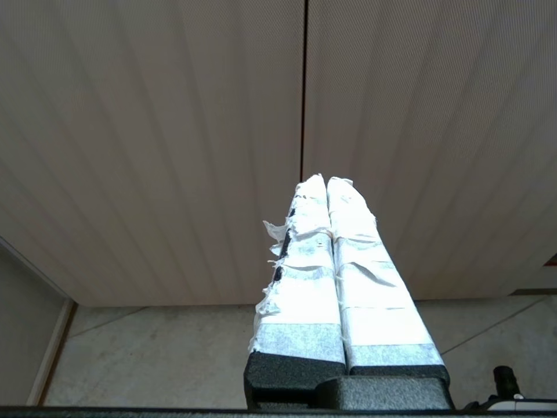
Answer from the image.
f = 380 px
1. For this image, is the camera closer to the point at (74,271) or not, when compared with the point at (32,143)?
no
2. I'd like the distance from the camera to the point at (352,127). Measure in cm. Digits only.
37.5
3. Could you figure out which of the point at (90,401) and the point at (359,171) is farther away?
point at (90,401)
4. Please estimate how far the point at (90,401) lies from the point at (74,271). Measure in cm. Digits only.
25.8
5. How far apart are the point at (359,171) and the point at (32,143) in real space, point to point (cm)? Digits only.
34.6
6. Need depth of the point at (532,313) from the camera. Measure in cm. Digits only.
75.6
